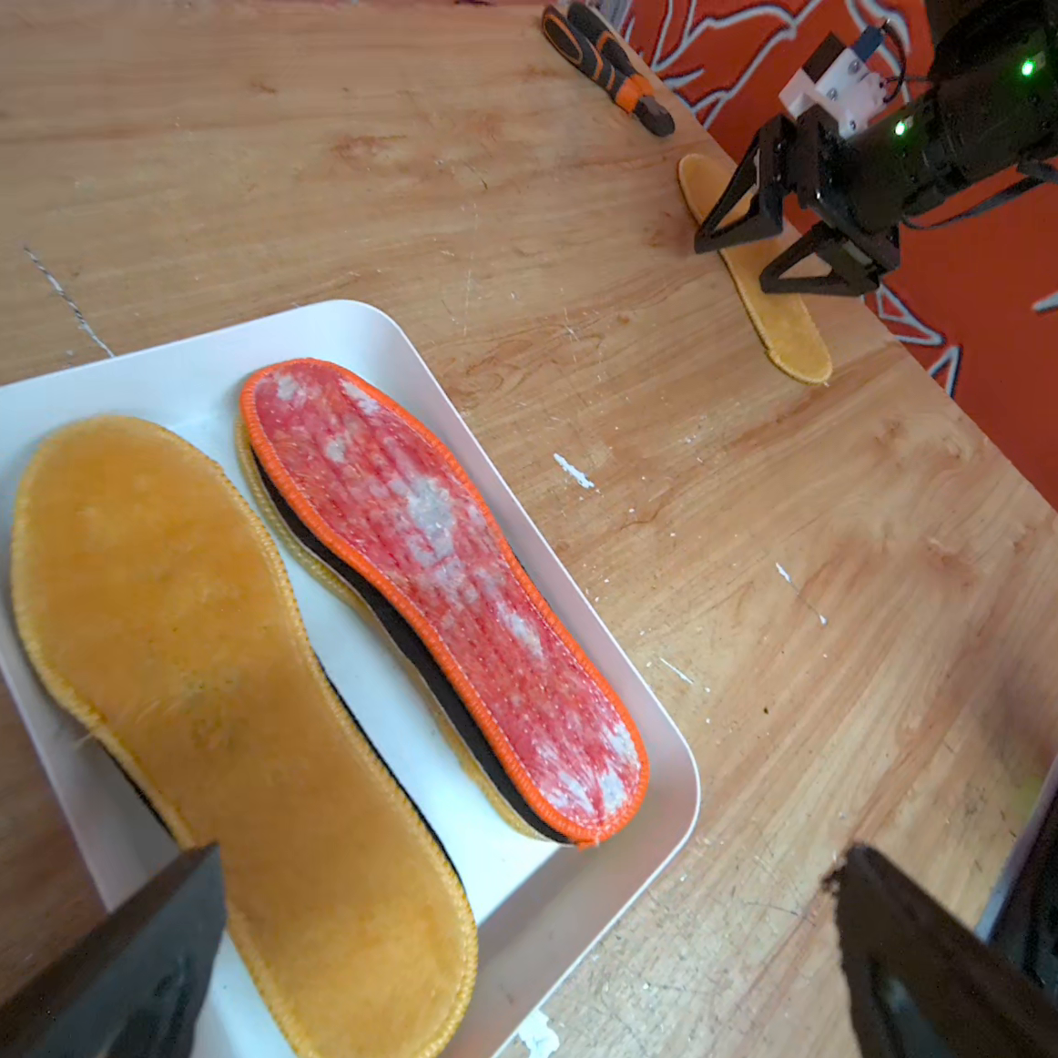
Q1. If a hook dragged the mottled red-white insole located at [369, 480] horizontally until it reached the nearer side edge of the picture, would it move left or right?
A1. left

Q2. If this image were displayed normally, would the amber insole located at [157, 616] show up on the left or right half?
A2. left

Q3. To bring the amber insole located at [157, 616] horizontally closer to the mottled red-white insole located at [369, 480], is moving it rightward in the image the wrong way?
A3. no

